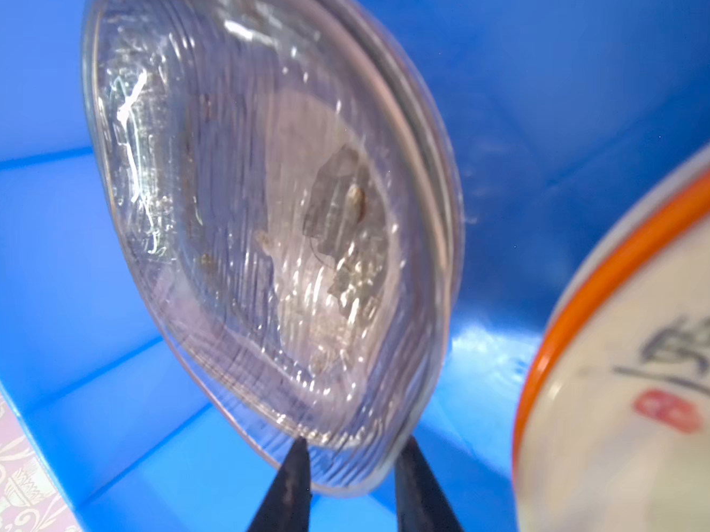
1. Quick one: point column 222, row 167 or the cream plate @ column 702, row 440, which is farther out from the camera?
point column 222, row 167
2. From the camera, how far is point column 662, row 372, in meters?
0.054
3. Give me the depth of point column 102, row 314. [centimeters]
17.1
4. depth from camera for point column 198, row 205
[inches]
5.1
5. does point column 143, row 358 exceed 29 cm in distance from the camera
no
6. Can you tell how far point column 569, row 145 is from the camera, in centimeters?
7.8
